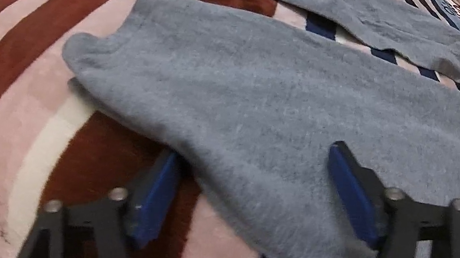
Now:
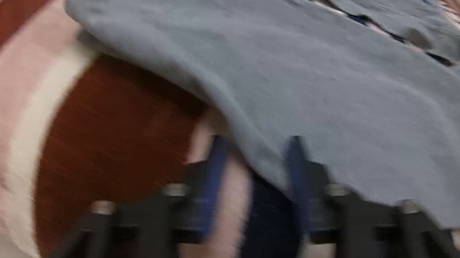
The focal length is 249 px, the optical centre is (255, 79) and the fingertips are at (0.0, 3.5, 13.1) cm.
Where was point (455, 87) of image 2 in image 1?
out of view
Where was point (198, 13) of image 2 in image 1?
[207, 62]
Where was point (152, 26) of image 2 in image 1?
[154, 80]
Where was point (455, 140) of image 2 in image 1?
out of view
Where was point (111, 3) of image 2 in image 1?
[113, 56]
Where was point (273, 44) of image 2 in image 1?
[291, 94]
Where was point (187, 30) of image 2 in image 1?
[194, 84]
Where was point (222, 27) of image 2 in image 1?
[233, 77]
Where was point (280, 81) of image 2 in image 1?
[297, 139]
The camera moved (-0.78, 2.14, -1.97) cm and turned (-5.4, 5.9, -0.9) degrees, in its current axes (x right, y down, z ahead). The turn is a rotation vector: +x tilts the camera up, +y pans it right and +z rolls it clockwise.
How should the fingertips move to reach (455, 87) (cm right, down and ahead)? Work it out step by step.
In image 1: out of view, so can't triangulate
Depth ≈ 19.3 cm
Right of the camera ≈ 20.3 cm
Down from the camera ≈ 0.8 cm
From the fingertips = (right, down, depth) − fingertips = (20.3, 0.8, 19.3) − (0.0, 3.5, 13.1) = (20.3, -2.7, 6.2) cm
Is that point where the fingertips would close? no
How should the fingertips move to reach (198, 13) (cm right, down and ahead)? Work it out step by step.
In image 1: (207, 62)
Lens distortion: too large to triangulate
Depth ≈ 16.8 cm
Right of the camera ≈ -4.0 cm
Down from the camera ≈ -4.6 cm
From the fingertips = (right, down, depth) − fingertips = (-4.0, -4.6, 16.8) − (0.0, 3.5, 13.1) = (-4.0, -8.1, 3.7) cm
Is that point where the fingertips would close? no
